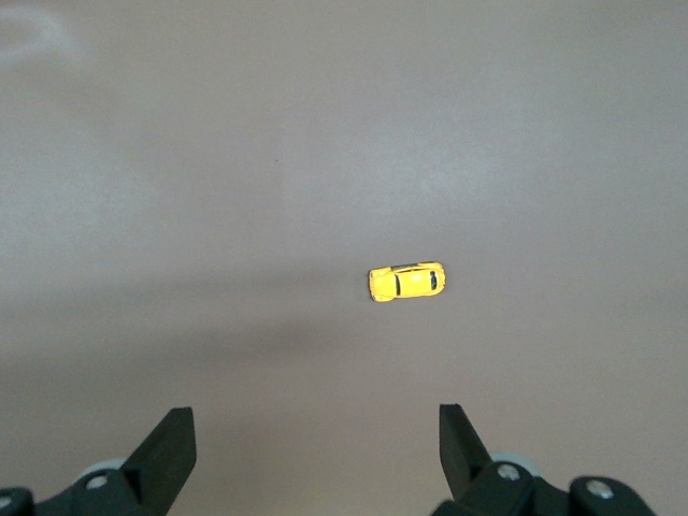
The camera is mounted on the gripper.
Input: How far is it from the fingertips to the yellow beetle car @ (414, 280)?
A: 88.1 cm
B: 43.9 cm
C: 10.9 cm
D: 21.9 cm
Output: B
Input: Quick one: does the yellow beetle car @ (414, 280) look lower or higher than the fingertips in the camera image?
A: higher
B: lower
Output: A
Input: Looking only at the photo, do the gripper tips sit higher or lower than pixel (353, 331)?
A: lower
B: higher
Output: A
